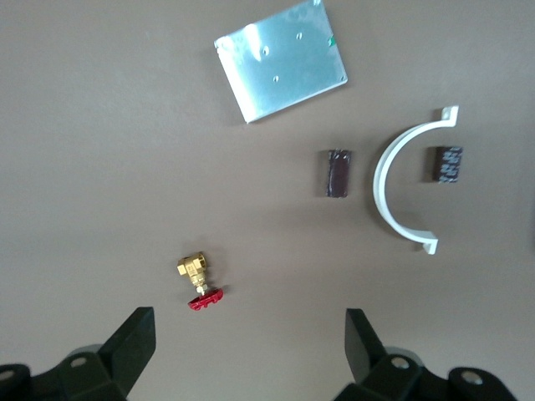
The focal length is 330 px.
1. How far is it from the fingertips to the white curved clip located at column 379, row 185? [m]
0.317 m in a straight line.
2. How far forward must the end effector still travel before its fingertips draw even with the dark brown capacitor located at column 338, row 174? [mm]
268 mm ahead.
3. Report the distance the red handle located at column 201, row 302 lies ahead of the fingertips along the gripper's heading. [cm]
That'd be 27.5 cm.
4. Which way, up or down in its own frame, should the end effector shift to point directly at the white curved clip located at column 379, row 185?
Move the gripper up.
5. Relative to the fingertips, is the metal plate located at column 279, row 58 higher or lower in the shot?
In the shot, the metal plate located at column 279, row 58 appears higher than the fingertips.
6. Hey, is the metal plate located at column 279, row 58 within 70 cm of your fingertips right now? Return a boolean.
True
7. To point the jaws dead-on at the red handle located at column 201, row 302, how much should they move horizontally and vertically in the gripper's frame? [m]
The gripper should go 0.086 m left and 0.099 m down.
